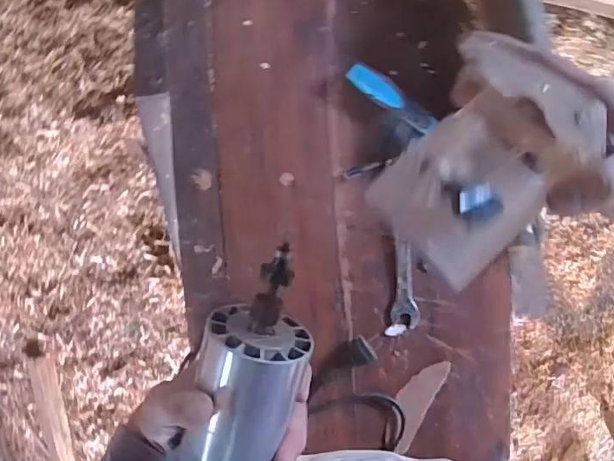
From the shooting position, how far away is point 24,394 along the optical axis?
4.193ft

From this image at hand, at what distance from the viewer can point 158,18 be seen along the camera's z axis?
0.638m

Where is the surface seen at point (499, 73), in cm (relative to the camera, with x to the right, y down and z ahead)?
(10.1, -8.8, 26.5)

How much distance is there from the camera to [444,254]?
0.265m

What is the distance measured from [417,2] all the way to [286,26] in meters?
0.181

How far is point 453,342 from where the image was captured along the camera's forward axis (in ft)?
2.101

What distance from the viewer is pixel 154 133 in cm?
67.7

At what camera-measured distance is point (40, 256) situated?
129.9 cm

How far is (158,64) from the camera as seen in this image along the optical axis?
2.085ft

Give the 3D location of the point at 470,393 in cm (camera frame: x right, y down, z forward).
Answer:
(21.1, 20.2, 63.6)

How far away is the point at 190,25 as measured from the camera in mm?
640

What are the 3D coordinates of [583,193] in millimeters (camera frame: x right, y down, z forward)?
(142, -25, 251)

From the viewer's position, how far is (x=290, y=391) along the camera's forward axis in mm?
315
